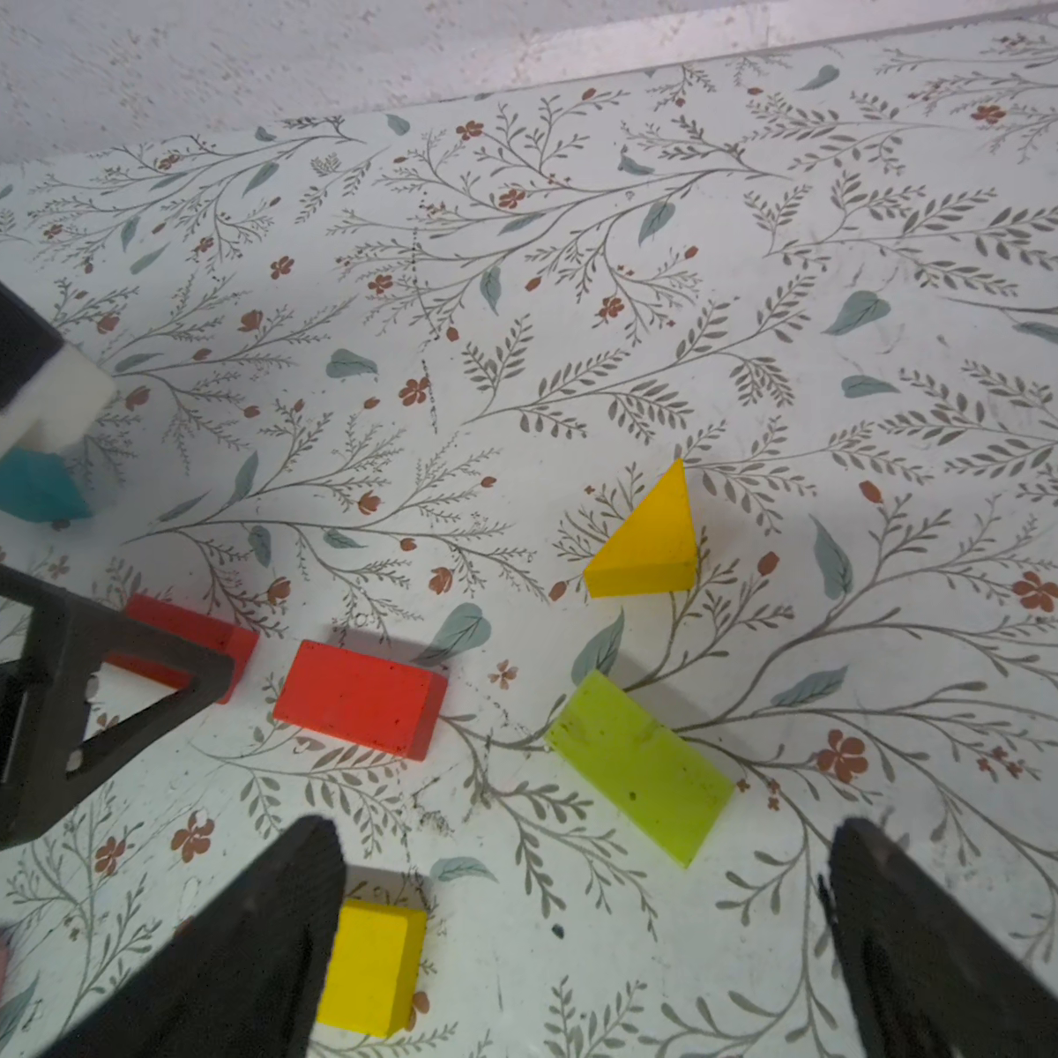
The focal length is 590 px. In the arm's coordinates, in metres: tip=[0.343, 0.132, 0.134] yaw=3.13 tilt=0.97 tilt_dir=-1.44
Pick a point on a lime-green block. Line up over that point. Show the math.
Lime-green block: pixel (638, 764)
Going straight down, the gripper lands at: (660, 860)
Offset right in the picture ~ -0.004 m
Offset up in the picture ~ 0.027 m
Picture right, in the arm's axes = (cos(yaw), sin(yaw)) = (cos(3.13), sin(3.13)) = (-1.000, 0.012)
Picture up, in the arm's axes = (-sin(yaw), cos(yaw)) = (-0.012, -1.000)
Move = offset right * picture right + offset up * picture up = -0.004 * (-1.000, 0.012) + 0.027 * (-0.012, -1.000) = (0.004, -0.027) m
Goal = tip + move = (0.343, 0.132) + (0.004, -0.027) = (0.347, 0.105) m
Distance to move = sqrt(0.004**2 + (-0.027)**2) = 0.027 m
Lined up before moving (within 0.02 m)? 0.027 >= 0.02, so no
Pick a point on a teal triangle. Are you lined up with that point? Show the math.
Teal triangle: pixel (28, 486)
Going straight down, the gripper lands at: (660, 860)
Offset right in the picture ~ -0.294 m
Offset up in the picture ~ 0.147 m
Picture right, in the arm's axes = (cos(yaw), sin(yaw)) = (cos(3.13), sin(3.13)) = (-1.000, 0.012)
Picture up, in the arm's axes = (-sin(yaw), cos(yaw)) = (-0.012, -1.000)
Move = offset right * picture right + offset up * picture up = -0.294 * (-1.000, 0.012) + 0.147 * (-0.012, -1.000) = (0.292, -0.151) m
Goal = tip + move = (0.343, 0.132) + (0.292, -0.151) = (0.635, -0.019) m
Distance to move = sqrt(0.292**2 + (-0.151)**2) = 0.329 m
Lined up (within 0.02 m)? 0.329 >= 0.02, so no
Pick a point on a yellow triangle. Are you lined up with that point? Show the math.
Yellow triangle: pixel (648, 540)
Going straight down, the gripper lands at: (660, 860)
Offset right in the picture ~ 0.004 m
Offset up in the picture ~ 0.096 m
Picture right, in the arm's axes = (cos(yaw), sin(yaw)) = (cos(3.13), sin(3.13)) = (-1.000, 0.012)
Picture up, in the arm's axes = (-sin(yaw), cos(yaw)) = (-0.012, -1.000)
Move = offset right * picture right + offset up * picture up = 0.004 * (-1.000, 0.012) + 0.096 * (-0.012, -1.000) = (-0.005, -0.096) m
Goal = tip + move = (0.343, 0.132) + (-0.005, -0.096) = (0.338, 0.036) m
Distance to move = sqrt((-0.005)**2 + (-0.096)**2) = 0.096 m
Lined up (within 0.02 m)? 0.096 >= 0.02, so no
